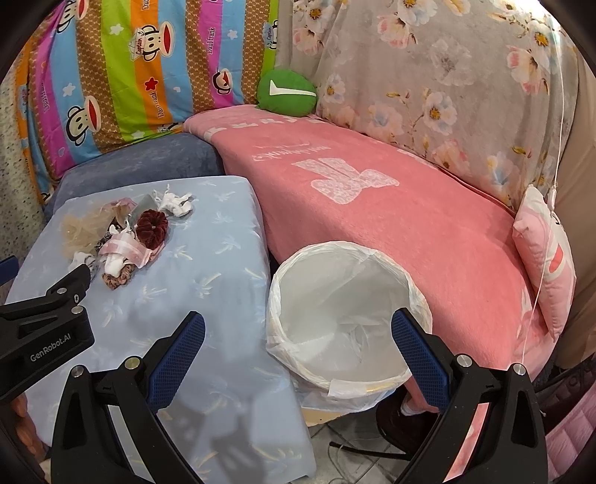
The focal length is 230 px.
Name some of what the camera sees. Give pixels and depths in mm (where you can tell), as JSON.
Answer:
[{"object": "white liner", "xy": [346, 317], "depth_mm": 504}, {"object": "pink blanket", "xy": [391, 223], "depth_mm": 448}, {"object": "pink pillow", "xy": [548, 253]}]

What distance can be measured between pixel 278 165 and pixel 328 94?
0.781 meters

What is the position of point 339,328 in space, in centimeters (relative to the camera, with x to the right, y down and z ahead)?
(9.6, 18.5, 52.6)

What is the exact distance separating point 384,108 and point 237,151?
2.264ft

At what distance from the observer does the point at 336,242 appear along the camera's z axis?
0.391m

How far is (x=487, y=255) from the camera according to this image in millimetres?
409

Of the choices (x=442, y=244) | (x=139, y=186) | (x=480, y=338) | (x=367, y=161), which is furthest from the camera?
(x=367, y=161)

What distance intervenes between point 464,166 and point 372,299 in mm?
718

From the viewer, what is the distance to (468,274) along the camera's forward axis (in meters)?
0.362

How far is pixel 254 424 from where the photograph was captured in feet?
0.649

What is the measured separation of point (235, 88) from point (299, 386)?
4.380 ft

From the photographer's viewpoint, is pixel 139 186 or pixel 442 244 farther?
pixel 139 186

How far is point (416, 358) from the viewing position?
3.26 inches

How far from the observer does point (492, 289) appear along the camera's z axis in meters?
0.337

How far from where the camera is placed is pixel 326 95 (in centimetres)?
102.8

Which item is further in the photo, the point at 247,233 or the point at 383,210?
the point at 383,210

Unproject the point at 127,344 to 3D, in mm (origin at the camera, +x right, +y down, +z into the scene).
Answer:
(-237, 129, 231)

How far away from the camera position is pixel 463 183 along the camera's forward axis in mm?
720
